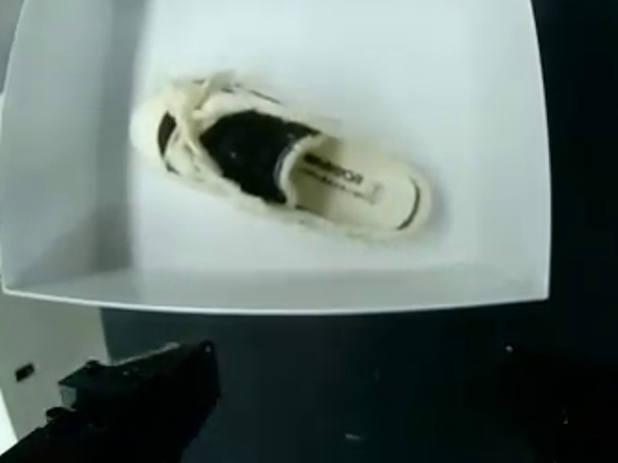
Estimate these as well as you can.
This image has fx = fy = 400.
Ignore everything else; how wide is the shoe? Answer: roughly 0.078 m
What distance is the shoe from the camera at? Answer: roughly 0.281 m
